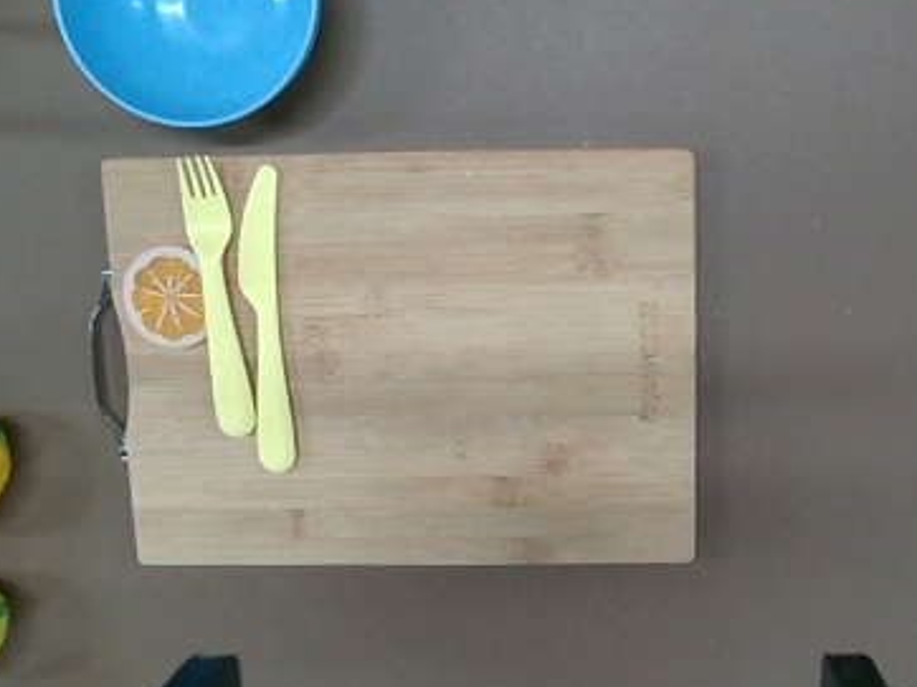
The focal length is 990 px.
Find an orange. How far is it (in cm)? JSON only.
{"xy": [163, 292], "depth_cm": 55.2}
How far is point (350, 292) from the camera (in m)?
0.552
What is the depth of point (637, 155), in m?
0.541
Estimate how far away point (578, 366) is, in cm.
55.7
